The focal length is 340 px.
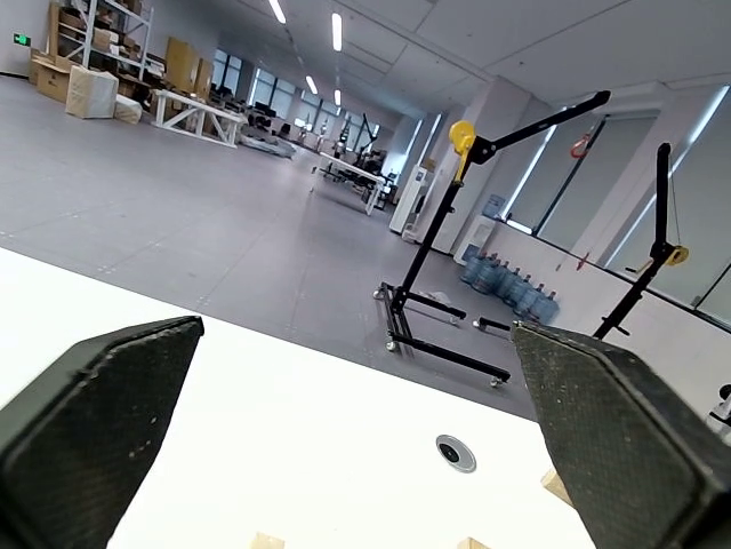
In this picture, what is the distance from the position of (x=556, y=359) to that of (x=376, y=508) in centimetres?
33.1

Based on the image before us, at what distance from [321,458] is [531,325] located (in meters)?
0.337

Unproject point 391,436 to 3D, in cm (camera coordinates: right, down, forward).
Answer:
(3.3, 17.4, 44.0)

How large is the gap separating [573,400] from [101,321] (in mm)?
494

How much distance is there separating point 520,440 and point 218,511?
45.1cm

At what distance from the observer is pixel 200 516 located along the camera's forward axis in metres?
0.275

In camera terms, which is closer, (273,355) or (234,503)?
(234,503)

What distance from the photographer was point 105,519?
0.211 feet

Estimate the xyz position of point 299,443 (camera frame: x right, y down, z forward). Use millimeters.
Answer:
(-71, 155, 375)

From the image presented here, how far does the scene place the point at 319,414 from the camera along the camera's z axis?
1.386ft

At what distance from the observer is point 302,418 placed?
1.340 feet

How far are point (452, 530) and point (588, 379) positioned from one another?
367 millimetres

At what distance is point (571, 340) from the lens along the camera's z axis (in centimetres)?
7.3

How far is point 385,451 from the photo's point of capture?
16.28 inches

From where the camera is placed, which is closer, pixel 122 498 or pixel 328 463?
pixel 122 498

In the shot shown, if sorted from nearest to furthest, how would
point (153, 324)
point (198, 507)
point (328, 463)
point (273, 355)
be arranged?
point (153, 324) < point (198, 507) < point (328, 463) < point (273, 355)

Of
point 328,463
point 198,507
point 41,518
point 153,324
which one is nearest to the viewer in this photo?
point 41,518

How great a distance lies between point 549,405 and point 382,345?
2.207 meters

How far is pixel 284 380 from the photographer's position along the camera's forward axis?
0.453 meters

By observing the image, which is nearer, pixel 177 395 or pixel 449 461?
pixel 177 395

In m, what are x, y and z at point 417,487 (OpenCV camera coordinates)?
(0.058, 0.208, 0.385)

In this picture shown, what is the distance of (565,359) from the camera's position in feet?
0.241

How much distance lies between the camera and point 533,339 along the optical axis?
0.086 metres
